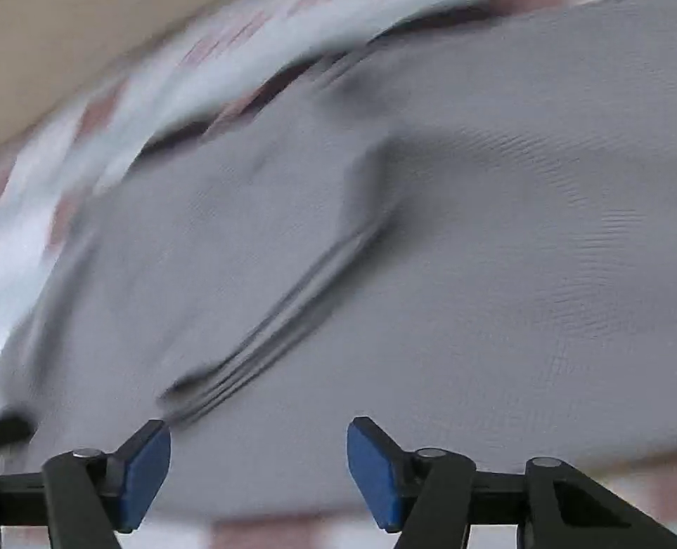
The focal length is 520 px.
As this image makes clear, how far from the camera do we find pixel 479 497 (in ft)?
0.293

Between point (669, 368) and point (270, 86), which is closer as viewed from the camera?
point (669, 368)

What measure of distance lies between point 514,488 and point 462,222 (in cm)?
20.2

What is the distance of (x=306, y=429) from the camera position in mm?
265

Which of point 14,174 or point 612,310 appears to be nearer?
point 612,310

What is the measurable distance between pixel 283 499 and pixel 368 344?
93 mm

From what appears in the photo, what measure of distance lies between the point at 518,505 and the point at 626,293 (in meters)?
0.171

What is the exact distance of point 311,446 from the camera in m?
0.261

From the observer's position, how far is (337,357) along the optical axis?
0.275m

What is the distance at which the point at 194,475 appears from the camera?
0.283 metres

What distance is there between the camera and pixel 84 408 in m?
0.340

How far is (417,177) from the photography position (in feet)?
0.985

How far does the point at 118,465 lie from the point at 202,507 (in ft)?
0.676

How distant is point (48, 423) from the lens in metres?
0.351

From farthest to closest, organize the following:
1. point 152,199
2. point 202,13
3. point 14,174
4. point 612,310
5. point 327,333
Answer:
point 14,174
point 202,13
point 152,199
point 327,333
point 612,310

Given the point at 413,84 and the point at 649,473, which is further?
the point at 413,84

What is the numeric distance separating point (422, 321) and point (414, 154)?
105 mm

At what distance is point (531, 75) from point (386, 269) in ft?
0.522

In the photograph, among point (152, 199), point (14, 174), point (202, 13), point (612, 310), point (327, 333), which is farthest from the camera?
point (14, 174)

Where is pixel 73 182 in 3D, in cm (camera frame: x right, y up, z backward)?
(-27.6, 10.2, -49.7)

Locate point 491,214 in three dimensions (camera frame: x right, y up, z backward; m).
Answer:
(0.082, 0.033, -0.271)

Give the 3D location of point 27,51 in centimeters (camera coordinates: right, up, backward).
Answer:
(-34.3, 26.8, -48.4)

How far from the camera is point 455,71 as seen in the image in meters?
0.326
